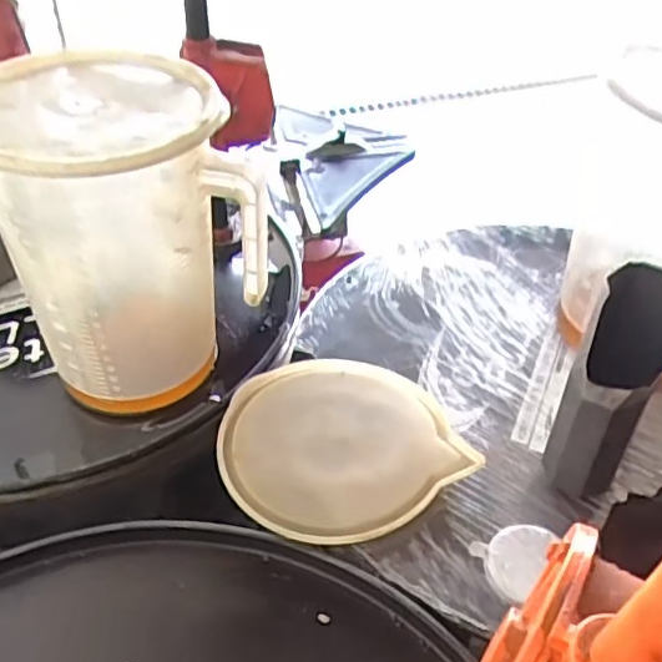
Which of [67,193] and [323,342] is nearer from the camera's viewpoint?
[67,193]

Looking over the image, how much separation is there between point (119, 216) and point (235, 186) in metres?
0.098

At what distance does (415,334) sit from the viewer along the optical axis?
77.6 cm

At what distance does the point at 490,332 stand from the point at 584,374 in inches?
9.62

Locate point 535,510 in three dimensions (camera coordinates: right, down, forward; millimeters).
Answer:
(173, 152, 606)

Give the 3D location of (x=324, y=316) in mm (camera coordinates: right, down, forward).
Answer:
(-7, -17, 792)

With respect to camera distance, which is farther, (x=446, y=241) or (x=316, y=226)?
(x=316, y=226)

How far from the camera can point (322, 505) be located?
58.9 cm

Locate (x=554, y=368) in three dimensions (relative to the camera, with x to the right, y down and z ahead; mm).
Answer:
(235, 39, 756)

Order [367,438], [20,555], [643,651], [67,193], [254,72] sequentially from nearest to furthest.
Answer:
[643,651] → [67,193] → [20,555] → [367,438] → [254,72]

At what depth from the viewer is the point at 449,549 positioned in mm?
565

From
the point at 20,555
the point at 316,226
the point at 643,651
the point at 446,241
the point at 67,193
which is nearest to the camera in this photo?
the point at 643,651

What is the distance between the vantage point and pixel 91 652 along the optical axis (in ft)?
1.685

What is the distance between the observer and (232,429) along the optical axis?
2.127ft

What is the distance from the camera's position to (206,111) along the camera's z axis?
1.796ft

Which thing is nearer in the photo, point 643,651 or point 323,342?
point 643,651

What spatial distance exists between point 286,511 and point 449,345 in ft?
0.911

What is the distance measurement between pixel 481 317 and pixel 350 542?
0.349 metres

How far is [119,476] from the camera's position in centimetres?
64.7

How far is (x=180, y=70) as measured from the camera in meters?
0.614

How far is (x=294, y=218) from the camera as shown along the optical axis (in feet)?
5.570

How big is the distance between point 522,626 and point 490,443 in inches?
13.86

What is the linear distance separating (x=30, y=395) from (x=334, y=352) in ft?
1.015
